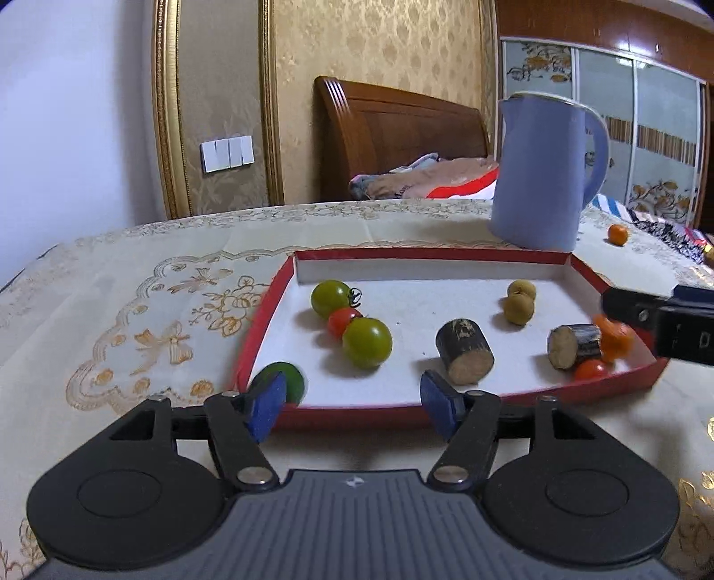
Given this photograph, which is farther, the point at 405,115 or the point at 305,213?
the point at 405,115

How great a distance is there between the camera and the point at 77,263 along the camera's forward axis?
0.428 m

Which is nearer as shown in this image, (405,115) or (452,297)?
(452,297)

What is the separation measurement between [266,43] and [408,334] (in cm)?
103.9

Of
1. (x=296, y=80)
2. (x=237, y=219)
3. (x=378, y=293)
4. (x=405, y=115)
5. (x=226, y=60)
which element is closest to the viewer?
(x=378, y=293)

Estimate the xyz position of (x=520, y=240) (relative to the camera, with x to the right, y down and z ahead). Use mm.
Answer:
(246, -84, 446)

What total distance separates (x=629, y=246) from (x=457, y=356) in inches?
21.48

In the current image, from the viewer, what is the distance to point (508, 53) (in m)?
2.612

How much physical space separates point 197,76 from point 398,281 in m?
0.843

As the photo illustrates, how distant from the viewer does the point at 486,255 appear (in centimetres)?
33.3

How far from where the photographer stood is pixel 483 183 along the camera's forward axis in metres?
1.388

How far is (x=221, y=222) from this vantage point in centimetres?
55.4

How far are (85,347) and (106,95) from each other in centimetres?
78.0

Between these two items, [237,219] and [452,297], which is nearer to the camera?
[452,297]

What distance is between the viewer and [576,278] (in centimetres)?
31.7

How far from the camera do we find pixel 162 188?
2.458 ft

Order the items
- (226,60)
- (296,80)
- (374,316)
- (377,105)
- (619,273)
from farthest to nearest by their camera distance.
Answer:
1. (377,105)
2. (296,80)
3. (226,60)
4. (619,273)
5. (374,316)

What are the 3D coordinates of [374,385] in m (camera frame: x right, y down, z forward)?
(0.014, 0.060, 0.220)

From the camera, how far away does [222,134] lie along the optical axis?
0.838 m

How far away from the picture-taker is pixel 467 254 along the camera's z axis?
333 millimetres

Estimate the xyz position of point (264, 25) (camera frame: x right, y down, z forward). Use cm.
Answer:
(-28.2, -85.9, 76.8)

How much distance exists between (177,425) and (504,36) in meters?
4.074

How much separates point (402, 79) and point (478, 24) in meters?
1.508
